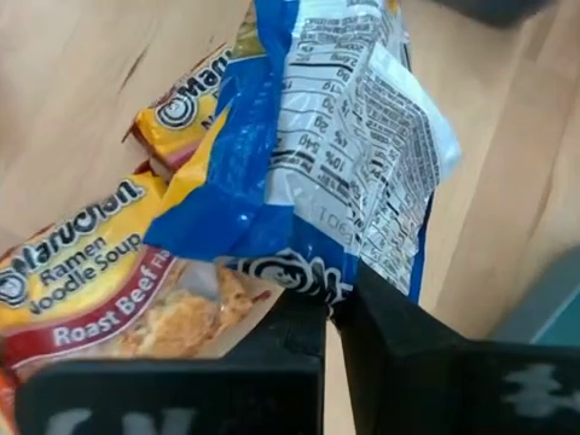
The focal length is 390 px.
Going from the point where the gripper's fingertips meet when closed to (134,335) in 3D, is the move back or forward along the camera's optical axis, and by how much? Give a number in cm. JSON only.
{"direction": "forward", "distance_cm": 9.0}

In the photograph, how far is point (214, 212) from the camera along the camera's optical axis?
0.263 feet

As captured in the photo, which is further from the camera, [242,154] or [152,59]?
[152,59]

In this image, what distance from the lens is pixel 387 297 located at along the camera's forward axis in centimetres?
8.1

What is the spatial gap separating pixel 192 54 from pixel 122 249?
0.135m

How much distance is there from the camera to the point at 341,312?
8.6cm

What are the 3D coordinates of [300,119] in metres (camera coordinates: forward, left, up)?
(0.084, -0.002, 0.021)

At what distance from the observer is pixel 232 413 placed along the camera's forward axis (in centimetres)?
3.6

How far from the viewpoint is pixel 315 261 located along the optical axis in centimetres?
8.2

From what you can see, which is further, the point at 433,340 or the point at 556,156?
the point at 556,156

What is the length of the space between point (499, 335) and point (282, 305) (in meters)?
0.219

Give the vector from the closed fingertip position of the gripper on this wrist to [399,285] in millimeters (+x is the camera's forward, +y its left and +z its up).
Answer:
(11, -24, -2)

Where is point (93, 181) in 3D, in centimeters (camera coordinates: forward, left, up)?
(23.8, 12.0, 2.2)

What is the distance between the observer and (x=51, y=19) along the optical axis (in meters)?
0.245

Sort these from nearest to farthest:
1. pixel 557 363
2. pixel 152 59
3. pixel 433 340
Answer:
pixel 557 363 < pixel 433 340 < pixel 152 59

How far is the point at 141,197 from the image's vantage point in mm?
207

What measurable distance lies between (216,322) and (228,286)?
0.064 ft

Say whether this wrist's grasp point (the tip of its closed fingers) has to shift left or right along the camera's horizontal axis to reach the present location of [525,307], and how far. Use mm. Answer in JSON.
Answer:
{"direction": "right", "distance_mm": 137}

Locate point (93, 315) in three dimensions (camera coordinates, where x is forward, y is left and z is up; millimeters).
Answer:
(198, 100, -50)

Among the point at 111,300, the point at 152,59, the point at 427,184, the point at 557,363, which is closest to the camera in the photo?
the point at 557,363

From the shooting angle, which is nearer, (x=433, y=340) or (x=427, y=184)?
(x=433, y=340)

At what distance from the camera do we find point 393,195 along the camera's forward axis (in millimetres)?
110

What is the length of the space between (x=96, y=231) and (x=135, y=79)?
106mm

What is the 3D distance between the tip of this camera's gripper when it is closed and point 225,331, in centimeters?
11.9

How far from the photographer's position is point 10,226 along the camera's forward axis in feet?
0.754

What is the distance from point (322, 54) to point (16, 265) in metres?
0.196

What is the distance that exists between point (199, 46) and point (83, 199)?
122mm
